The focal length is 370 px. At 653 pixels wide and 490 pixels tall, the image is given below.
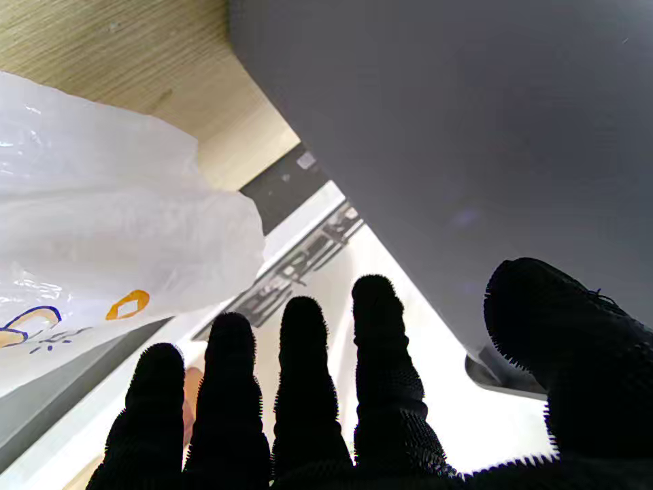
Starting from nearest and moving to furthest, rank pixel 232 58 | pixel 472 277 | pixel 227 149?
pixel 472 277 → pixel 232 58 → pixel 227 149

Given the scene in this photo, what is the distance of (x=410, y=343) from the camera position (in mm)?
430

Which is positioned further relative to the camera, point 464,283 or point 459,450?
point 459,450

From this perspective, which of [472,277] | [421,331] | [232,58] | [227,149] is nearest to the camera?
[472,277]

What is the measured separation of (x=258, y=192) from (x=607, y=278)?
398mm

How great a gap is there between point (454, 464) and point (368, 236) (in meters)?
0.268

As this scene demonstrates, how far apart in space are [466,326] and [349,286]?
24.0cm

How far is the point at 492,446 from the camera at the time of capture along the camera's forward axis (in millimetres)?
402

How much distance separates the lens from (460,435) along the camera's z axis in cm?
40.4

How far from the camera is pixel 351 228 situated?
464 mm

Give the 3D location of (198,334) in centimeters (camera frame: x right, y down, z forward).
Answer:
(-14.0, 9.8, 40.7)

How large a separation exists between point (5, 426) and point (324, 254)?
1.223 ft

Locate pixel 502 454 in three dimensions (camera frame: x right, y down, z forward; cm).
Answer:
(19.0, 22.6, 39.9)

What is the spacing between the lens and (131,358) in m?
0.394

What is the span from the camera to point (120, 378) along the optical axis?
15.25 inches

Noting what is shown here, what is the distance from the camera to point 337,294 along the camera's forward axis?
440 mm

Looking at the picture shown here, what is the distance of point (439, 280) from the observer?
0.207 m

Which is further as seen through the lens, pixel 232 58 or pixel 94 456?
pixel 94 456

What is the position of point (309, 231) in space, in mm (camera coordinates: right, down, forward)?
(-21, -16, 460)

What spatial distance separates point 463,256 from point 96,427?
0.399 metres

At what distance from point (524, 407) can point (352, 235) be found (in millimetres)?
276

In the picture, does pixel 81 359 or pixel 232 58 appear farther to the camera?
pixel 81 359

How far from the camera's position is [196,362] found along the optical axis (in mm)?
401
